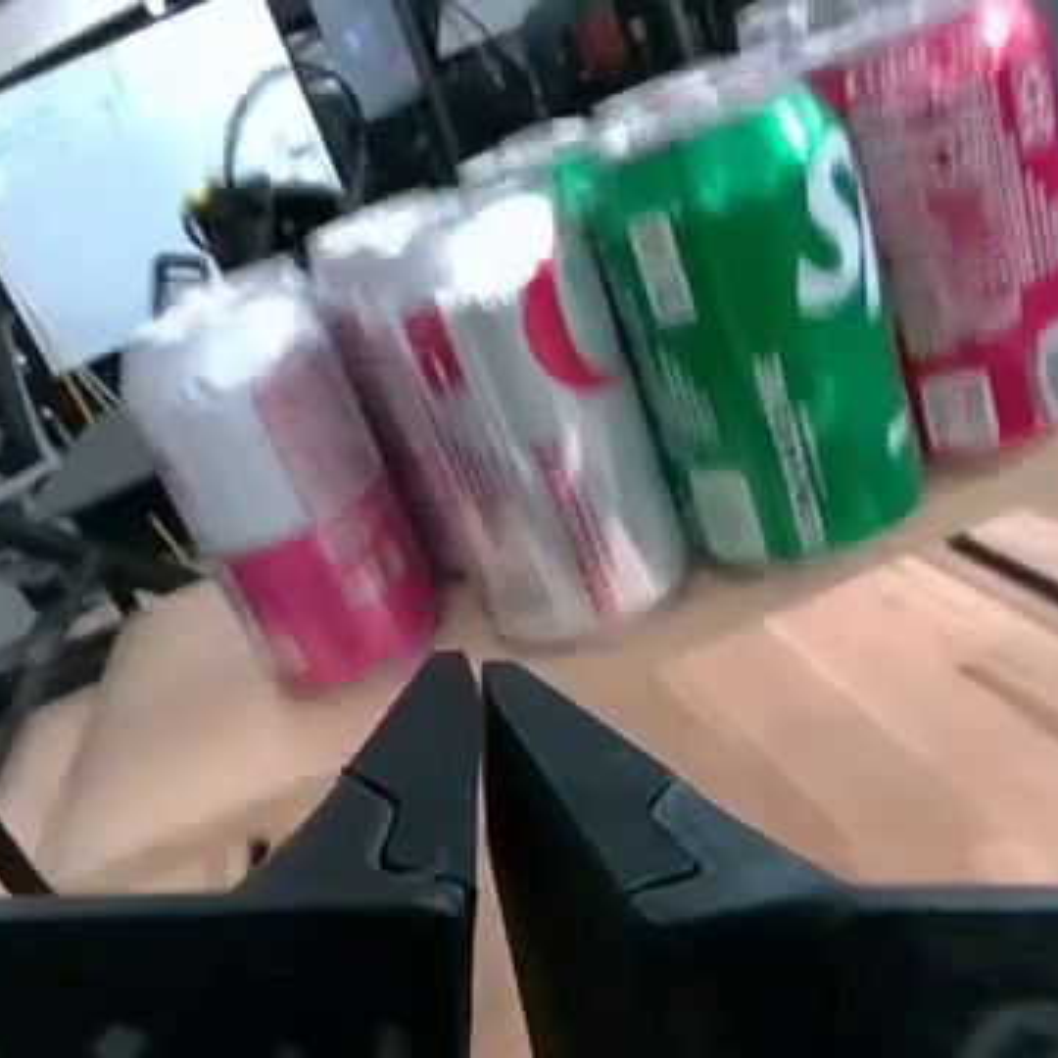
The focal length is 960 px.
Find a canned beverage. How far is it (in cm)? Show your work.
Position in the image: (233, 386)
Opposite edges: (196, 297), (358, 675)
Apparent size = sqrt((358 - 196)^2 + (675 - 297)^2) = 411 px
True size ≈ 12.5 cm
Distance = focal length * true size / apparent size = 960 * 12.5 / 411 = 29.2 cm
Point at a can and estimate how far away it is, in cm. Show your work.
Position in the image: (736, 251)
Opposite edges: (688, 81), (832, 550)
Apparent size = sqrt((832 - 688)^2 + (550 - 81)^2) = 491 px
True size ≈ 12.5 cm
Distance = focal length * true size / apparent size = 960 * 12.5 / 491 = 24.4 cm
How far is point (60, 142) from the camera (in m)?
3.087
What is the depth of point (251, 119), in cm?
305.5
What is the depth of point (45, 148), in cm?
309.7
